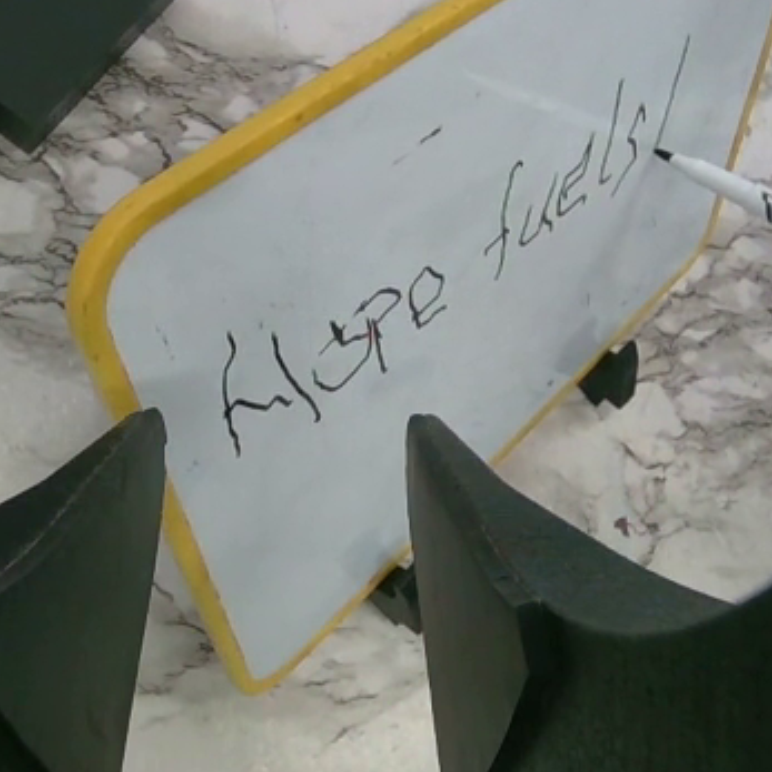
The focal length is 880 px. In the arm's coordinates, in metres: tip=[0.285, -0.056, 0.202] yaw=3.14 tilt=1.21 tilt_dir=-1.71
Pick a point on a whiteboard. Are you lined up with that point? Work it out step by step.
Whiteboard: at (437, 230)
Where the gripper would land if it went straight down: (207, 478)
Offset right in the picture ≈ 0.053 m
Offset up in the picture ≈ 0.063 m
Picture right, in the arm's axes = (cos(yaw), sin(yaw)) = (cos(3.14), sin(3.14)) = (-1.000, 0.002)
Picture up, in the arm's axes = (-sin(yaw), cos(yaw)) = (-0.002, -1.000)
Move = offset right × picture right + offset up × picture up = 0.053 × (-1.000, 0.002) + 0.063 × (-0.002, -1.000) = (-0.053, -0.063) m
New position = tip + move = (0.285, -0.056) + (-0.053, -0.063) = (0.232, -0.119) m
Distance to move = √((-0.053)² + (-0.063)²) = 0.082 m
Lined up (within 0.02 m)? 0.082 ≥ 0.02, so no
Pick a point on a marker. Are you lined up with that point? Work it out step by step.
Marker: at (757, 201)
Where the gripper would land if it went straight down: (207, 478)
Offset right in the picture ≈ 0.183 m
Offset up in the picture ≈ 0.099 m
Picture right, in the arm's axes = (cos(yaw), sin(yaw)) = (cos(3.14), sin(3.14)) = (-1.000, 0.002)
Picture up, in the arm's axes = (-sin(yaw), cos(yaw)) = (-0.002, -1.000)
Move = offset right × picture right + offset up × picture up = 0.183 × (-1.000, 0.002) + 0.099 × (-0.002, -1.000) = (-0.183, -0.099) m
New position = tip + move = (0.285, -0.056) + (-0.183, -0.099) = (0.102, -0.155) m
Distance to move = √((-0.183)² + (-0.099)²) = 0.208 m
Lined up (within 0.02 m)? 0.208 ≥ 0.02, so no
